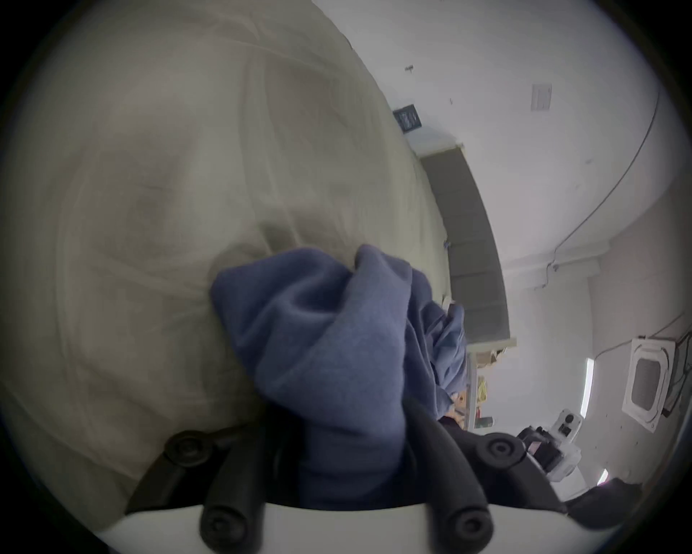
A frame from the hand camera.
From where the picture was taken, the surface at 417,132 is about 100.3 cm away.
As far as I can tell, the surface at 500,245 is 181.0 cm from the camera.
Along the camera's viewing axis, the surface at 429,119 is 89.1 cm out.
The estimated depth of the surface at 498,286 from the camera is 77.8 cm.
Measured from the camera, the surface at 505,308 is 74.3 cm away.
The picture puts the surface at 426,131 at a depth of 98.3 cm.
Relative to the camera, the surface at 419,120 sits at a depth of 89.9 cm.
Taking depth into account, the surface at 417,132 and the surface at 505,308 are 109.6 cm apart.
